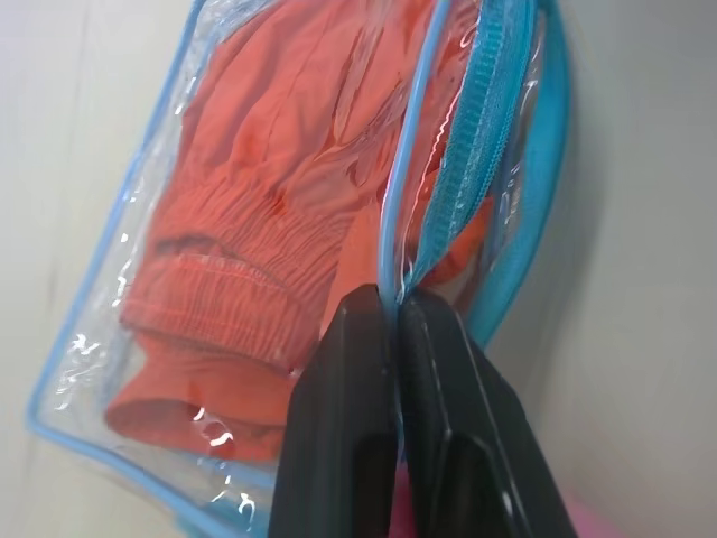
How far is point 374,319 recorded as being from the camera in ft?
0.243

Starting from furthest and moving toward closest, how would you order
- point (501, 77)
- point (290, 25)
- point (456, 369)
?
point (290, 25), point (501, 77), point (456, 369)

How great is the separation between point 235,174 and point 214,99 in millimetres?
35

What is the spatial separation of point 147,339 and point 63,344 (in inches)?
2.08

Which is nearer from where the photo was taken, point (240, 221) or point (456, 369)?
point (456, 369)

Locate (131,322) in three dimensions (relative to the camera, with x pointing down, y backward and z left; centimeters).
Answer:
(1.7, -14.1, 7.3)

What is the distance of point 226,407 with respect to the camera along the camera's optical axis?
0.126m

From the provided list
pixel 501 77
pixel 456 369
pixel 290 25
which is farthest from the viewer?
pixel 290 25

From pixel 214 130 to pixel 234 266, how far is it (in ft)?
0.170

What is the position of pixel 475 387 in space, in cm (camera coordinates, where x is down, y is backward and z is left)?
(1.7, -6.3, -1.7)

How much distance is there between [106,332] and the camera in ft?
0.525

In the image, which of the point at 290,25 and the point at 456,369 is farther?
the point at 290,25

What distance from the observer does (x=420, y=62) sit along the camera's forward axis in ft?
0.358

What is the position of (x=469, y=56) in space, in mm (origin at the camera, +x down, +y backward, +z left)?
(-50, -103, -26)

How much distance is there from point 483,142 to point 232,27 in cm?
12.0

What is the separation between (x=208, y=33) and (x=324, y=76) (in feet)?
0.249

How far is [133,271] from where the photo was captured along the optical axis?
16.5 cm

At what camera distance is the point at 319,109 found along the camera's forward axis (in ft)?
0.446

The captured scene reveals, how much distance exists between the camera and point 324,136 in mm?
133

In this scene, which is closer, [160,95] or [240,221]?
[240,221]

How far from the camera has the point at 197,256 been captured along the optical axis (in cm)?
13.6

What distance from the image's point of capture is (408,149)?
0.102 meters

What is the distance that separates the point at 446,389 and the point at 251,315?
2.95 inches
